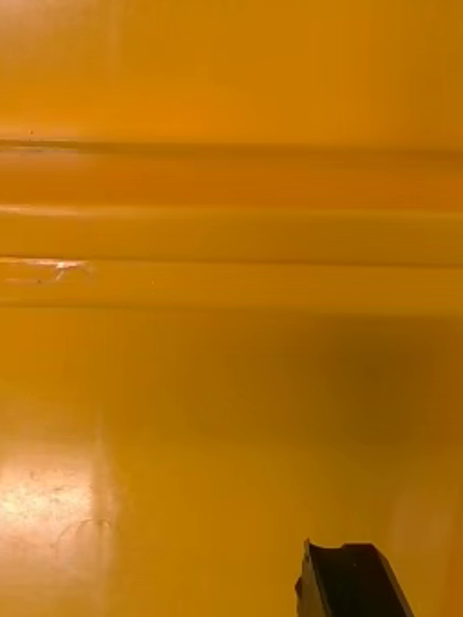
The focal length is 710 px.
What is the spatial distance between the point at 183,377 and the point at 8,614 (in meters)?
0.139

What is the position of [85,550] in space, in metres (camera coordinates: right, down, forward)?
(-0.062, 0.102, 0.306)

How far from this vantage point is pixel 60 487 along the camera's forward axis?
0.959 feet

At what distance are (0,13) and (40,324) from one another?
11.3cm

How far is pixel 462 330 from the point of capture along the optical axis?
0.282m

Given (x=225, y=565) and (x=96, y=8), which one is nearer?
(x=96, y=8)

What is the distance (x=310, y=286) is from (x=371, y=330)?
86 millimetres

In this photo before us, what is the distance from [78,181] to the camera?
207 millimetres

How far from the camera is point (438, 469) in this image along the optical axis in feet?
1.003

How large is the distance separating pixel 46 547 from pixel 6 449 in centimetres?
5.0

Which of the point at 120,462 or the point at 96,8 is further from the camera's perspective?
the point at 120,462

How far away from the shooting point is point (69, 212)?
185 millimetres

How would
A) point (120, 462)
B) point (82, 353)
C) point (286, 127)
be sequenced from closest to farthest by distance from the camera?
point (286, 127) → point (82, 353) → point (120, 462)

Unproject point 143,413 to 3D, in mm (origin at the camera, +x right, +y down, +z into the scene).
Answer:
(-35, 41, 283)

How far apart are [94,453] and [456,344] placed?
0.481 feet

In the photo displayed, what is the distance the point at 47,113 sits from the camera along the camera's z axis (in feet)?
0.767

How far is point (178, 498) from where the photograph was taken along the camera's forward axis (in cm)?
30.0

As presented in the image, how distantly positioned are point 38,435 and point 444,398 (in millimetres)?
160

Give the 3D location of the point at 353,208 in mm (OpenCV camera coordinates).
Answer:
(32, -27, 194)

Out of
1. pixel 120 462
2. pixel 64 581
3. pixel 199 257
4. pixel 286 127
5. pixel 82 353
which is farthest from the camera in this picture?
pixel 64 581

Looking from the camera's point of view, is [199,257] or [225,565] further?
[225,565]

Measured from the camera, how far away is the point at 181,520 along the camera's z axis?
0.304 metres

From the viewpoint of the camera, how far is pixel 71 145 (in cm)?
23.8
